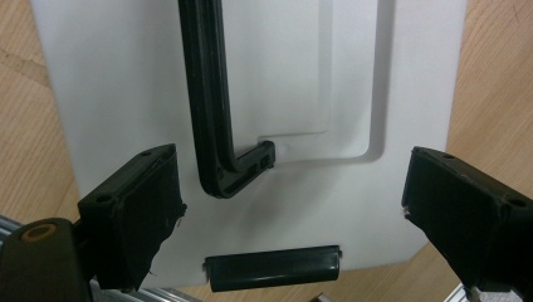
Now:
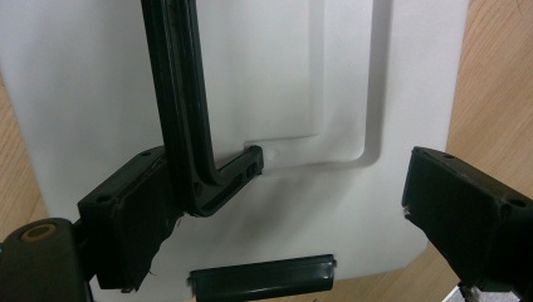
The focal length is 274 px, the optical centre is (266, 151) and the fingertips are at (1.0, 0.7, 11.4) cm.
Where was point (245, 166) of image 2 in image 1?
[259, 157]
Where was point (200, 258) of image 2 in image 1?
[215, 245]
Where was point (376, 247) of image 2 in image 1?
[380, 239]
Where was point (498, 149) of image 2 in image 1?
[499, 150]
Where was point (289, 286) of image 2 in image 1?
[297, 274]
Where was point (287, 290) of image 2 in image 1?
[295, 278]
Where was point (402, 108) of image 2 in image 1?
[404, 109]
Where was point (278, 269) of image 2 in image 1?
[287, 258]
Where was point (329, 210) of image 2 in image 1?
[335, 203]
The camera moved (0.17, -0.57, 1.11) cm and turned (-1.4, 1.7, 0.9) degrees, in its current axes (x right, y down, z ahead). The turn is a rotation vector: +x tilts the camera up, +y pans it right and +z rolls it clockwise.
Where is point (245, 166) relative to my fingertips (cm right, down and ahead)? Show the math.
Match in image 1: (259, 157)
Lens distortion: small
With the camera's turn undone = (259, 157) rotated by (1.4, -1.7, -0.9) degrees = (251, 150)
Parallax in y = 150 - 166 = -16 px
Pixels from centre = 150 - 151 = -1 px
Depth = (focal length × move down - pixels from centre × move ahead) / parallax = (274 × (-0.57) - (-1) × 1.11) / (-16) = (-156.18 - (-1.11)) / (-16) = -155.07 / (-16) = 9.7 cm
Right of the camera = (x - centre x) × depth / focal length = (245 - 266) × 9.7 / 274 = -0.7 cm
Down from the camera = (y - centre y) × depth / focal length = (166 - 151) × 9.7 / 274 = 0.5 cm
From the fingertips = (right, down, depth) - fingertips = (-0.7, 0.5, 9.7) - (1.0, 0.7, 11.4) = (-1.7, -0.2, -1.7) cm
Would closing now pinch that exact spot? yes
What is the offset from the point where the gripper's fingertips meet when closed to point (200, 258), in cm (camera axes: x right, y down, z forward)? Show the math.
Match in image 1: (215, 245)
Lens distortion: small
With the camera's turn undone = (215, 245) rotated by (1.4, -1.7, -0.9) degrees = (208, 239)
Parallax in y = 239 - 258 = -19 px
Pixels from centre = 239 - 151 = 88 px
Depth = (focal length × move down - pixels from centre × move ahead) / parallax = (274 × (-0.57) - 88 × 1.11) / (-19) = (-156.18 - 97.68) / (-19) = -253.86 / (-19) = 13.4 cm
Right of the camera = (x - centre x) × depth / focal length = (200 - 266) × 13.4 / 274 = -3.2 cm
Down from the camera = (y - centre y) × depth / focal length = (258 - 151) × 13.4 / 274 = 5.2 cm
From the fingertips = (right, down, depth) - fingertips = (-3.2, 5.2, 13.4) - (1.0, 0.7, 11.4) = (-4.2, 4.5, 2.0) cm
Would closing now pinch that exact spot? no
